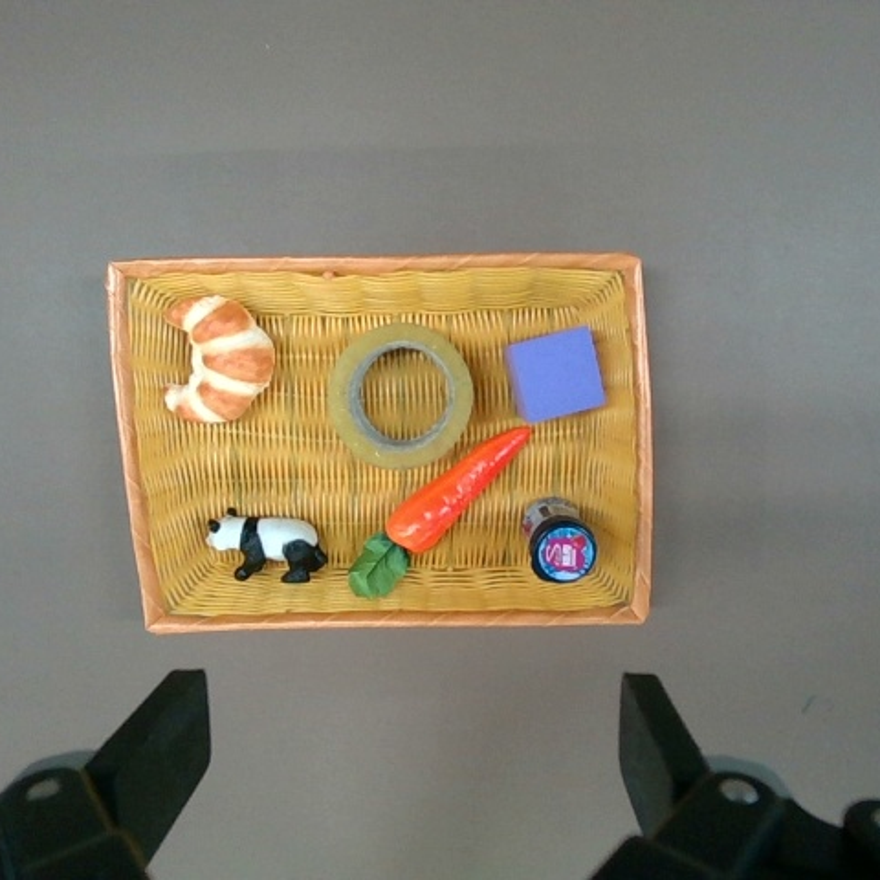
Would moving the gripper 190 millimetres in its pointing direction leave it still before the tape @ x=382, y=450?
yep
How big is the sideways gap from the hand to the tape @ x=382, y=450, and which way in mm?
49 millimetres to the left
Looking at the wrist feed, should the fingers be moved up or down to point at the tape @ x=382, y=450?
up
